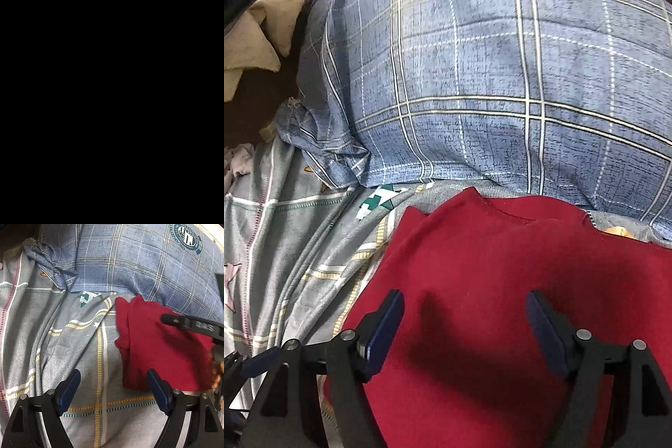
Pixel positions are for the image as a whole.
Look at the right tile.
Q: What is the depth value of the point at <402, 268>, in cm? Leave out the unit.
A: 16
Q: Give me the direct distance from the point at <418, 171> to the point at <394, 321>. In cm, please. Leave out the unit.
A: 21
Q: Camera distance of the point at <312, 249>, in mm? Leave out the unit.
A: 235
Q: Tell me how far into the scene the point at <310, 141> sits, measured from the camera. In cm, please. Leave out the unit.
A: 25
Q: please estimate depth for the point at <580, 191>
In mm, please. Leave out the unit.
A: 185
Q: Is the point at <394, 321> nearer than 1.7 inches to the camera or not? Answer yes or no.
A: No
